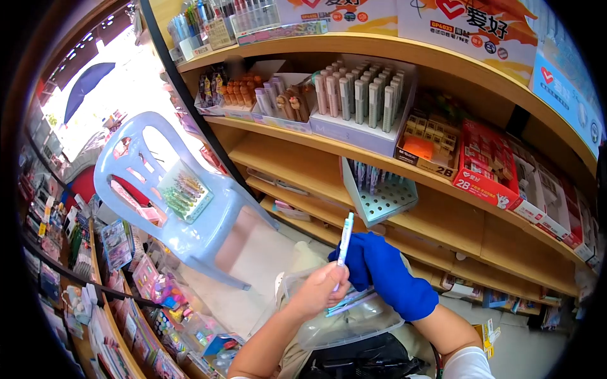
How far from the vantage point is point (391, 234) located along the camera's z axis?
2.018 feet

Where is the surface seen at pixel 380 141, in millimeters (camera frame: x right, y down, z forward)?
(104, -78, 293)

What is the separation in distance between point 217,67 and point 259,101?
0.25 metres

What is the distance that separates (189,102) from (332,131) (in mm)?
529

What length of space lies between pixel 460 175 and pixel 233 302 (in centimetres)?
106.8

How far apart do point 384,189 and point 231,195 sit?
52.0cm

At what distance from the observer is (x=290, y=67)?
0.55m

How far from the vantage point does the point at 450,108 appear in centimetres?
33.3

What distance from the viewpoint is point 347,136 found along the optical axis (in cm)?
32.4

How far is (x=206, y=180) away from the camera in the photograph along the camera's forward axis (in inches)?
29.25

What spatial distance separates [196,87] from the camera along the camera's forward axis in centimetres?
50.9

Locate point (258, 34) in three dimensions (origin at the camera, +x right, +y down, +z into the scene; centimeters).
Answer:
(-8.8, -24.0, 21.9)

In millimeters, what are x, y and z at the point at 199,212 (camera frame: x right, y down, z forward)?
(-456, 89, 667)

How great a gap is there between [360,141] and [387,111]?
0.255 ft

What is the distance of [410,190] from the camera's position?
45.6 centimetres

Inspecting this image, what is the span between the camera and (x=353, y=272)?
28.2 cm

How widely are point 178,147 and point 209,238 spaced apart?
424 millimetres

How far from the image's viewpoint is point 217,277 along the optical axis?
665 millimetres
